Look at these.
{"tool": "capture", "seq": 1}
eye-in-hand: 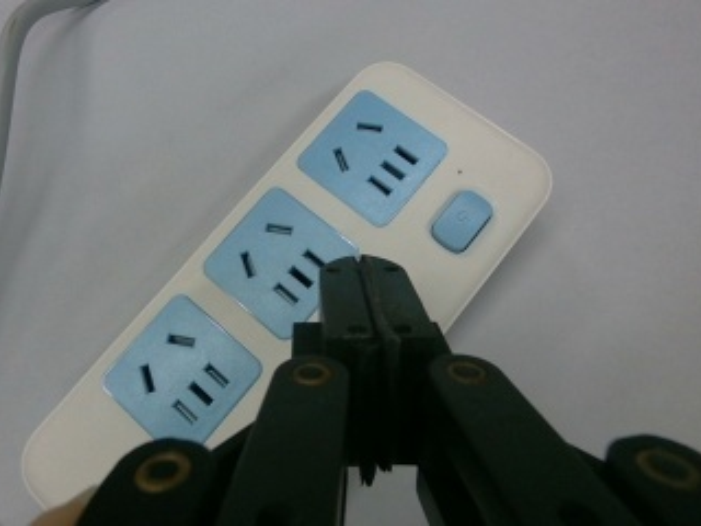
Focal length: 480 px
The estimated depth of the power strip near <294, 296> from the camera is 5 in.
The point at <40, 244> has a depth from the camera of 7 in.
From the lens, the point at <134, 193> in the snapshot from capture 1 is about 7 in away.
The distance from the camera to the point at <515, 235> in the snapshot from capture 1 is 5 in.
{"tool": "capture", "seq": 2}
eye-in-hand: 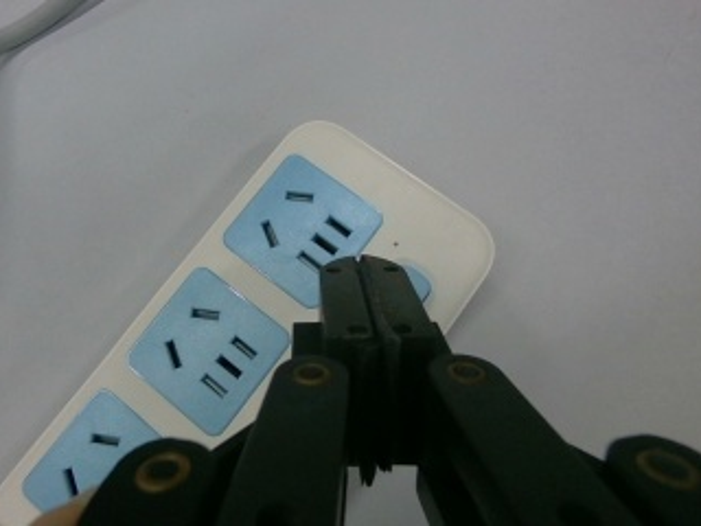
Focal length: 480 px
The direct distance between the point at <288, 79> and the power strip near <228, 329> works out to 4 in.
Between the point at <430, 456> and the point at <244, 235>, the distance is 3 in.
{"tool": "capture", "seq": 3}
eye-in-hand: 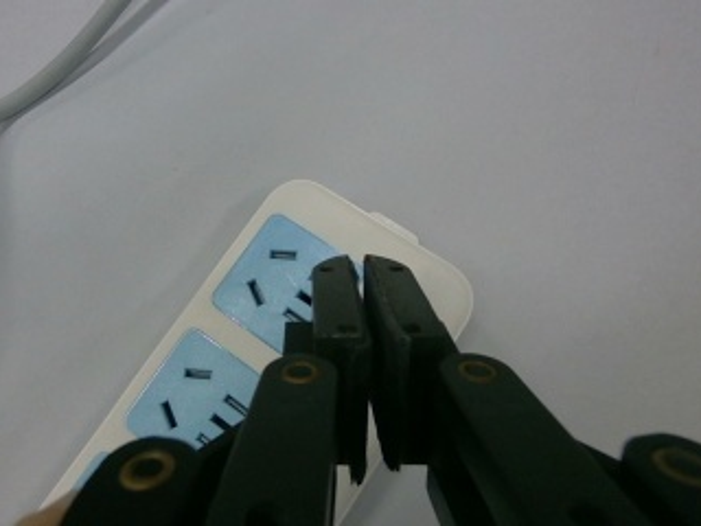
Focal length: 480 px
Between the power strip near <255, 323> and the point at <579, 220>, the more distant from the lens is the point at <579, 220>.
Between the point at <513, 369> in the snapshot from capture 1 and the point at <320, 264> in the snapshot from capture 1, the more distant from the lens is the point at <513, 369> in the snapshot from capture 1.
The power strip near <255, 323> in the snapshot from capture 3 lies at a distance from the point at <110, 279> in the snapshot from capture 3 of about 3 in.
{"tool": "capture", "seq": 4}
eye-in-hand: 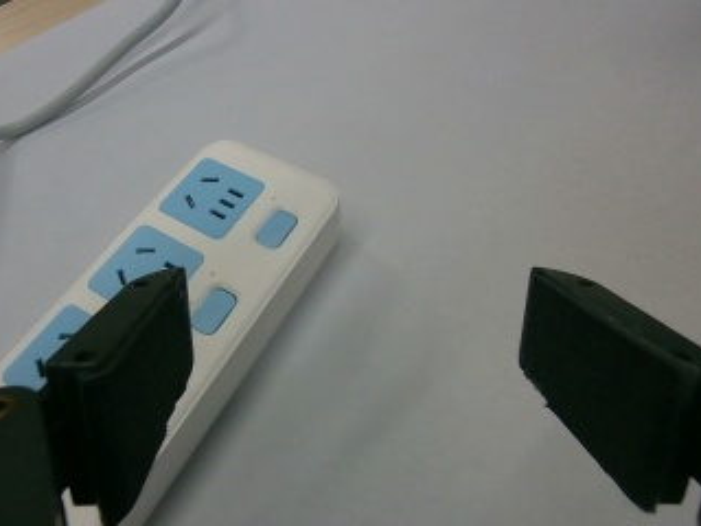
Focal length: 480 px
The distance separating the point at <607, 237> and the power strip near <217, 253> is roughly 7 in.
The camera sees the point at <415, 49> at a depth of 12 in.
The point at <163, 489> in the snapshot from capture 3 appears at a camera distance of 2 in.
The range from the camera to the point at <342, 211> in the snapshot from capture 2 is 5 in.
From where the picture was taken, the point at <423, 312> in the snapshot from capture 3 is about 3 in away.
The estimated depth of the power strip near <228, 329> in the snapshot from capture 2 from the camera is 5 in.
